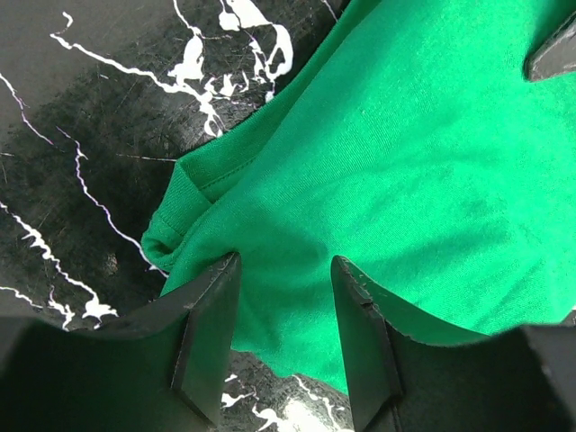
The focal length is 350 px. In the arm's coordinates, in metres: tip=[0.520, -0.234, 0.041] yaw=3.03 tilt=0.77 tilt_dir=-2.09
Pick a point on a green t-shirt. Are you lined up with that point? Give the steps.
Green t-shirt: at (409, 157)
Where the gripper would land, going straight down: (281, 262)
Error right in the image ≈ 0.056 m
Error up in the image ≈ 0.046 m
Image right, in the arm's axes = (cos(yaw), sin(yaw)) = (cos(3.03), sin(3.03)) = (-0.994, 0.111)
Image up, in the arm's axes = (-sin(yaw), cos(yaw)) = (-0.111, -0.994)
Move = error right * image right + error up * image up = 0.056 * (-0.994, 0.111) + 0.046 * (-0.111, -0.994) = (-0.061, -0.040) m
Target = tip + move = (0.520, -0.234) + (-0.061, -0.040) = (0.459, -0.274) m
Distance to move = sqrt((-0.061)^2 + (-0.040)^2) = 0.073 m
Lined up (within 0.02 m)? 0.073 >= 0.02, so no
